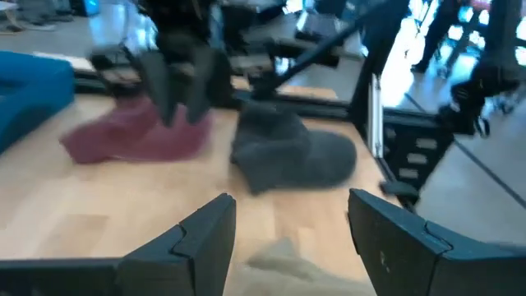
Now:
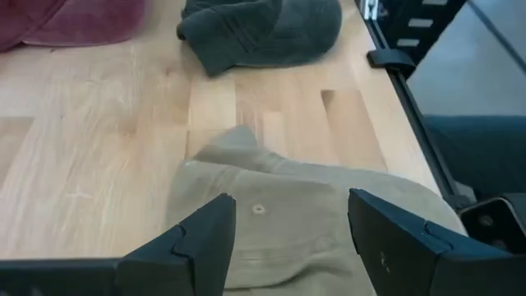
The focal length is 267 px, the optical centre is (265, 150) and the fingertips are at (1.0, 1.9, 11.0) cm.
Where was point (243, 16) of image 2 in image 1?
[283, 150]
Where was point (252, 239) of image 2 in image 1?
out of view
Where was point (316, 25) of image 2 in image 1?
[337, 158]
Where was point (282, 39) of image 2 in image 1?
[311, 167]
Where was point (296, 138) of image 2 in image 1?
[325, 252]
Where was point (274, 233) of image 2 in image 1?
out of view
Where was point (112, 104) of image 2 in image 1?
[173, 210]
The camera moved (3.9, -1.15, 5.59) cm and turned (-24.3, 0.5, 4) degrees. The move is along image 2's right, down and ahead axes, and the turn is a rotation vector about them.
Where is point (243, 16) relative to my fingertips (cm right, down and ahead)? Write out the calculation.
Match in image 1: (283, 150)
Lens distortion: small
Without the rotation = (283, 150) rotated by (24.3, -0.5, -4) degrees = (278, 28)
Parallax in x = 278 − 243 = 35 px
Pixels from centre = 278 − 265 = 13 px
Depth = (focal length × move right − pixels from centre × move ahead) / parallax = (267 × 3.9 − 13 × 5.59) / 35 = (1041.3 − 72.67) / 35 = 968.63 / 35 = 27.7 cm
Right of the camera = (x − centre x) × depth / focal length = (243 − 265) × 27.7 / 267 = -2.3 cm
Down from the camera = (y − centre y) × depth / focal length = (16 − 150) × 27.7 / 267 = -13.9 cm
Offset = (right, down, depth) − fingertips = (-2.3, -13.9, 27.7) − (1.0, 1.9, 11.0) = (-3.3, -15.8, 16.7) cm
Between the fingers? no
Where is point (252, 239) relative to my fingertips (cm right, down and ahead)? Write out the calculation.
Match in image 1: out of view, so can't triangulate
Estimated depth ≈ 17.4 cm
Right of the camera = (x − centre x) × depth / focal length = (252 − 265) × 17.4 / 267 = -0.8 cm
Down from the camera = (y − centre y) × depth / focal length = (239 − 150) × 17.4 / 267 = 5.8 cm
Offset = (right, down, depth) − fingertips = (-0.8, 5.8, 17.4) − (1.0, 1.9, 11.0) = (-1.8, 3.9, 6.4) cm
Between the fingers? no
